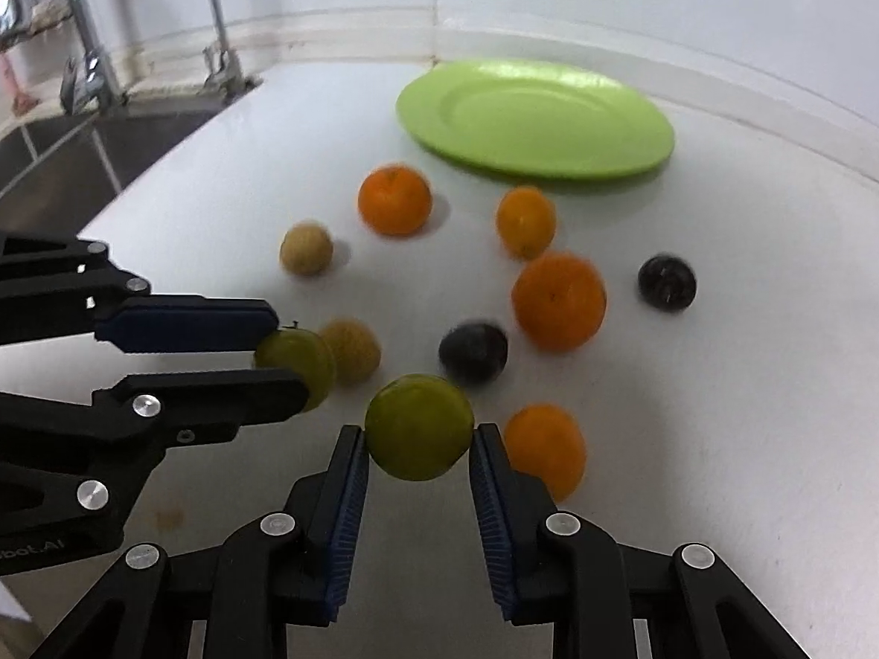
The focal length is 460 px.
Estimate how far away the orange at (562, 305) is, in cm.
19.2
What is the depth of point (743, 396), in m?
0.170
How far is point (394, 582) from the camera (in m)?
0.136
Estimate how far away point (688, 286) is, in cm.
18.9
